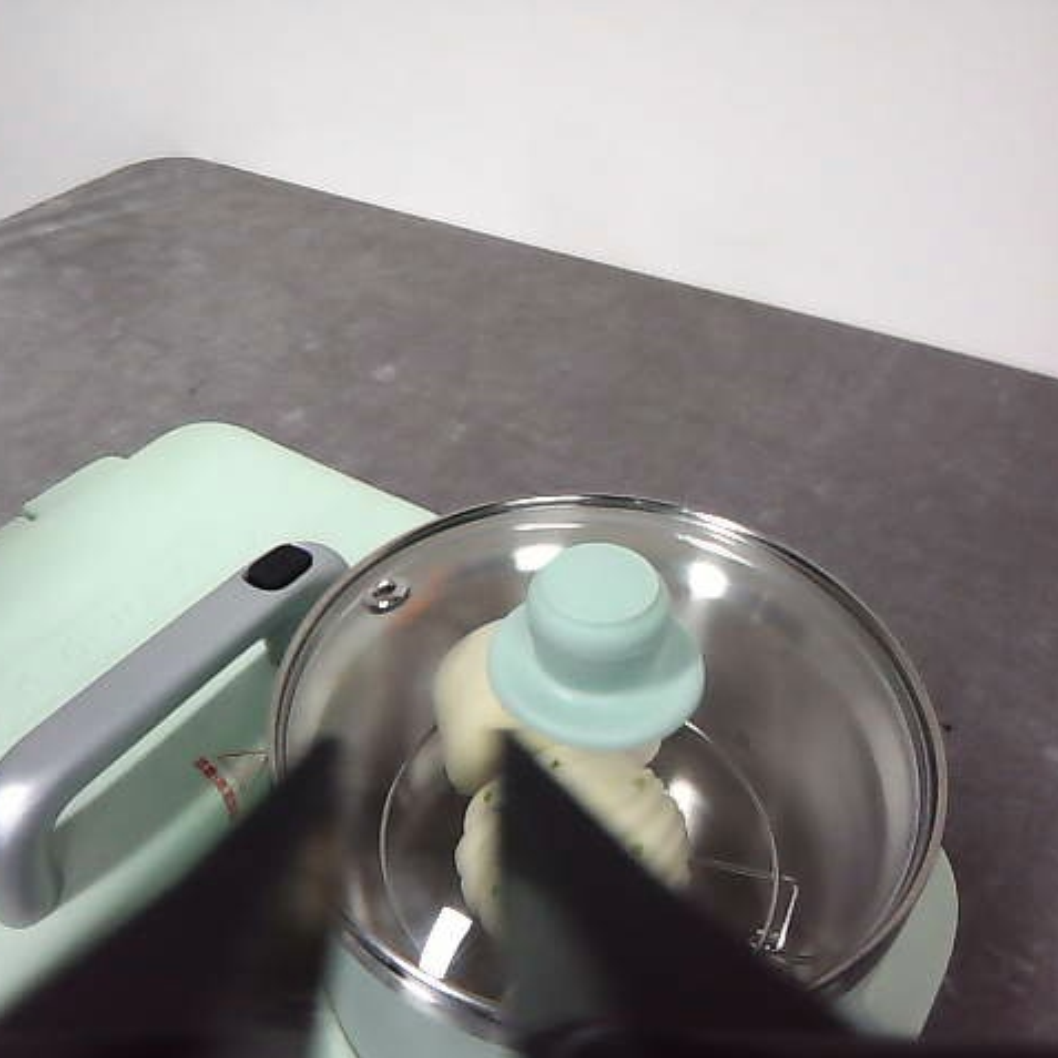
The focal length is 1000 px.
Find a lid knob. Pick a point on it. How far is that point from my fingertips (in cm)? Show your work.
Where the fingertips would meet: at (420, 766), depth: about 12.3 cm
Lid knob: at (595, 664), depth: about 21.6 cm
Forward = object depth - fingertip depth = 21.6 - 12.3 = 9.3 cm
Right of the fingertips: about 3.9 cm
Down from the fingertips: about 0.0 cm
Distance = sqrt(forward^2 + right^2 + down^2) = sqrt(9.3^2 + 3.9^2 + 0.0^2) = 10.1 cm
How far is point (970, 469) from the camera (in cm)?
52.7
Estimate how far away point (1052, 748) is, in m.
0.393
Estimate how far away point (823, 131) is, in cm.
59.5
